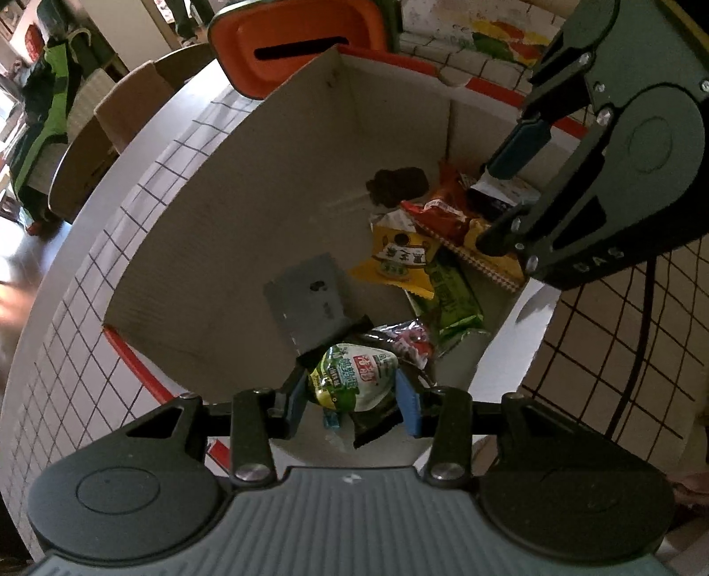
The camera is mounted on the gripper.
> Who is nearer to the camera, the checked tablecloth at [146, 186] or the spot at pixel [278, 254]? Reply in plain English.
Closer: the spot at pixel [278, 254]
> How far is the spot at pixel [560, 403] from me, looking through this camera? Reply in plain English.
It's roughly 20.7 cm from the lens.
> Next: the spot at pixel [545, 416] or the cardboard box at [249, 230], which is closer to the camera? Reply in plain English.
The spot at pixel [545, 416] is nearer.
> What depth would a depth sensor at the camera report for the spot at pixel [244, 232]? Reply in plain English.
Close to 25.2 cm.
